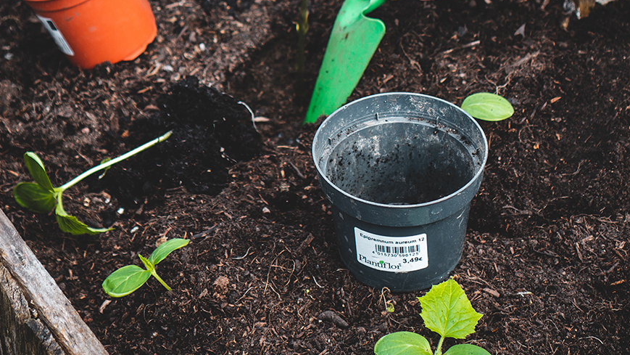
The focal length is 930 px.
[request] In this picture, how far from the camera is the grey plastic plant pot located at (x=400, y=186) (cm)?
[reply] 67.5
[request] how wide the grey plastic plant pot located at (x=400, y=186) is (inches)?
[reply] 4.2
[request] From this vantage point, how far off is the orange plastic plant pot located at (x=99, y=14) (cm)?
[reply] 77.1
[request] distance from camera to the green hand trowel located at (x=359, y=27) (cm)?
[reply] 71.8
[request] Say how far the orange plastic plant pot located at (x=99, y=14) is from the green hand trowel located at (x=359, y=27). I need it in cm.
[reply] 22.1
